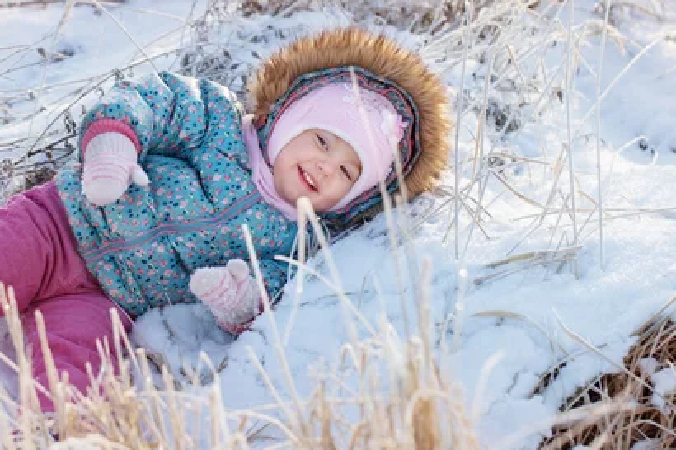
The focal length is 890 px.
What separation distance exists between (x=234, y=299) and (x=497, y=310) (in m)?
0.63

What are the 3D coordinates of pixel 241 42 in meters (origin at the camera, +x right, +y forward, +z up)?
(-0.36, 3.26, 0.68)

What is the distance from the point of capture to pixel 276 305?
7.35 ft

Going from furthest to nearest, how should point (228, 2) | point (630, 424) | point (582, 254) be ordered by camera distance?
point (228, 2) > point (582, 254) > point (630, 424)

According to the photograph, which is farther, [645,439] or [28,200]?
[28,200]

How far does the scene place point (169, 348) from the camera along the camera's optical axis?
2.25 m

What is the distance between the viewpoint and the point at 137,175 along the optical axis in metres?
2.19

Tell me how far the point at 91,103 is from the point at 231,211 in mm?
961

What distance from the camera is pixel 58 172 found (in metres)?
2.51

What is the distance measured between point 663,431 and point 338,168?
1.04 m

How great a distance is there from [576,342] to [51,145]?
5.59 feet

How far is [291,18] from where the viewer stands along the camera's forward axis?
338 cm

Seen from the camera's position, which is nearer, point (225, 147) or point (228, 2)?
point (225, 147)

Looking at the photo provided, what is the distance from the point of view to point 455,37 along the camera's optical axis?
10.2ft

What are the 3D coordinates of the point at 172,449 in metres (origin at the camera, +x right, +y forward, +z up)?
(-0.29, 1.58, -0.40)

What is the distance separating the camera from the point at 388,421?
130cm

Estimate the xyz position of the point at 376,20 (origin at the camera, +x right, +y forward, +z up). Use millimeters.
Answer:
(150, 3409, 789)

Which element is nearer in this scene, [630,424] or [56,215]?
[630,424]

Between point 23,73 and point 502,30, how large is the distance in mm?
1846

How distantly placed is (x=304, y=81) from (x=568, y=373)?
1.10 meters

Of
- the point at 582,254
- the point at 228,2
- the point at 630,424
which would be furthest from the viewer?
the point at 228,2

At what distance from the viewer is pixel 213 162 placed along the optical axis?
2.41 m

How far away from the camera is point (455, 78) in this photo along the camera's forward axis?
10.5ft
